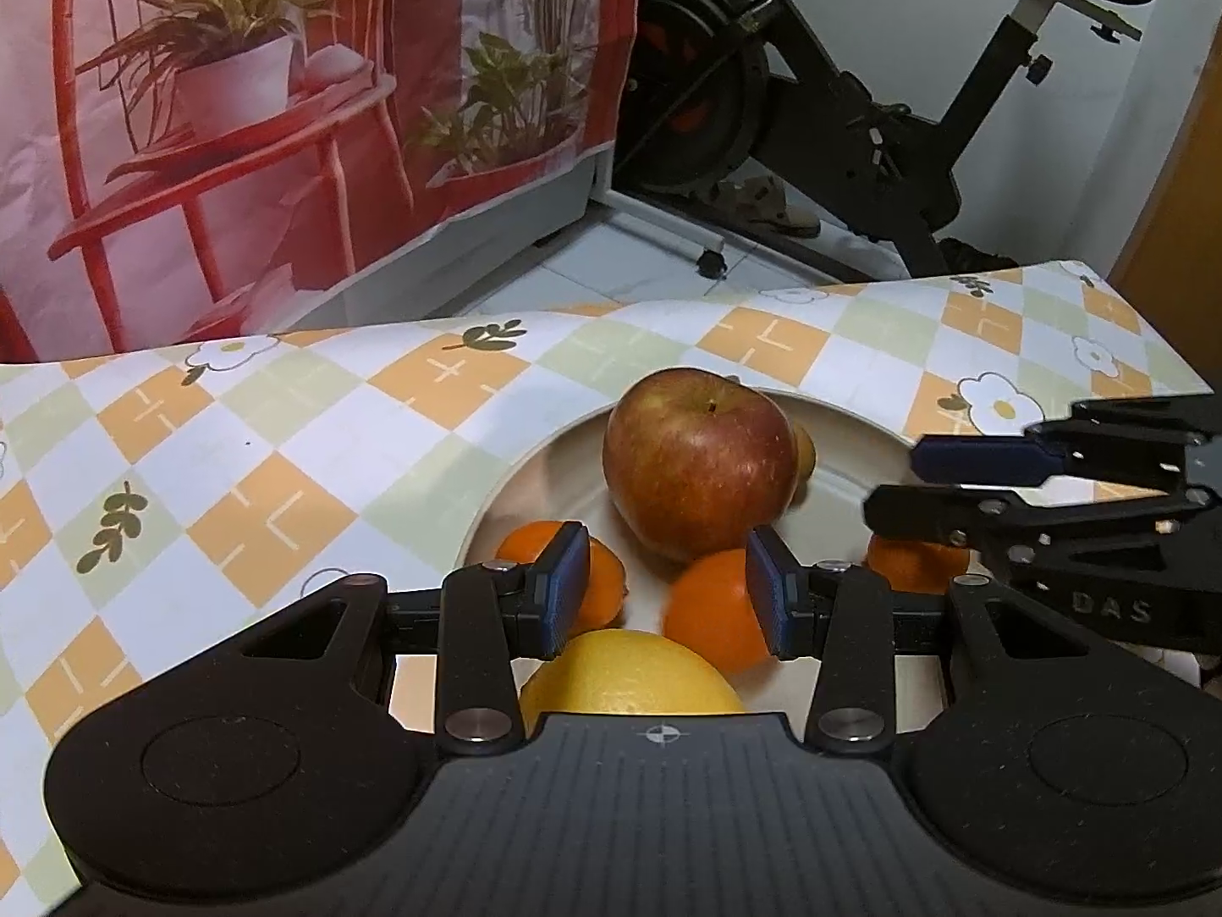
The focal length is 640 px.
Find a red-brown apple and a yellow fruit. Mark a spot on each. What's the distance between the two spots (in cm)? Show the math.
Red-brown apple: at (698, 452), depth ≈ 18.6 cm
Yellow fruit: at (603, 670), depth ≈ 13.8 cm
Gap in the image plane ≈ 5.3 cm
Depth gap = 18.6 − 13.8 = 4.8 cm
Total distance = √(gap in the image plane² + depth gap²) = √(5.3² + 4.8²) = 7.2 cm
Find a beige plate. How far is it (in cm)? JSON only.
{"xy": [557, 483], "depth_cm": 22.0}
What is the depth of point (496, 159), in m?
0.902
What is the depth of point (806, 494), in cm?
24.3
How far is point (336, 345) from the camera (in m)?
0.288
